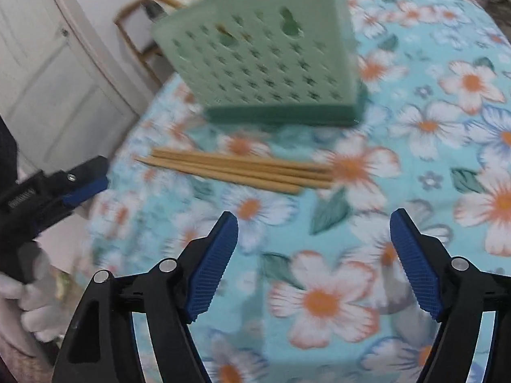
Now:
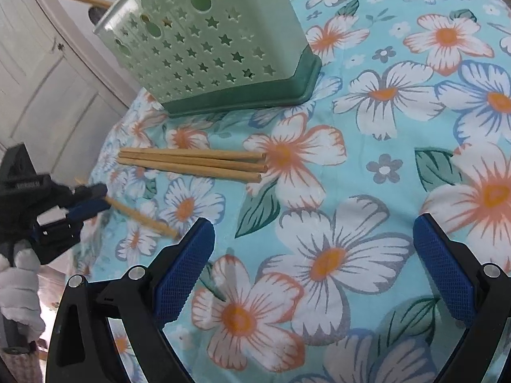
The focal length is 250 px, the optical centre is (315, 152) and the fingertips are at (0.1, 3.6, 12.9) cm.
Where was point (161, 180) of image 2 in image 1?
[217, 182]
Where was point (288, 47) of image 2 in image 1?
[354, 79]
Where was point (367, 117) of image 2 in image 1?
[415, 143]
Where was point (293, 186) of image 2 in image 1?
[360, 192]
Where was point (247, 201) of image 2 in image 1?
[320, 205]
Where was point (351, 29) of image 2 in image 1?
[392, 64]
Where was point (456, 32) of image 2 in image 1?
[479, 79]
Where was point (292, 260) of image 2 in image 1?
[366, 251]
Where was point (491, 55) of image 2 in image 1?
[504, 101]
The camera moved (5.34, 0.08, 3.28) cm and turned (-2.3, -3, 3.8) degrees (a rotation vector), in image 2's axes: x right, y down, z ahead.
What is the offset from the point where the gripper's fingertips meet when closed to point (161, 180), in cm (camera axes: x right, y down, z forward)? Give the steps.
Match in image 1: (217, 182)
Lens distortion: too large to triangulate
Depth: about 17.6 cm
Right of the camera: about -12.7 cm
Down from the camera: about 2.3 cm
From the fingertips = (right, down, depth) - fingertips = (-12.7, 2.3, 17.6) - (0.1, 3.6, 12.9) = (-12.8, -1.3, 4.7) cm
Between the fingers? no
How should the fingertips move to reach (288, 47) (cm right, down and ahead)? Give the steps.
Match in image 1: (354, 79)
Lens distortion: small
With the camera's turn undone = (354, 79) rotated by (2.3, 3, -3.8) degrees = (363, 64)
Parallax in x = 363 - 288 = 75 px
Pixels from centre = 363 - 315 = 48 px
Depth = (focal length * move right - pixels from centre * move ahead) / parallax = (250 * 5.34 - 48 * 3.28) / 75 = (1335 - 157.44) / 75 = 1177.56 / 75 = 15.7 cm
Right of the camera: about -1.8 cm
Down from the camera: about -7.1 cm
From the fingertips = (right, down, depth) - fingertips = (-1.8, -7.1, 15.7) - (0.1, 3.6, 12.9) = (-1.9, -10.7, 2.8) cm
Between the fingers? no
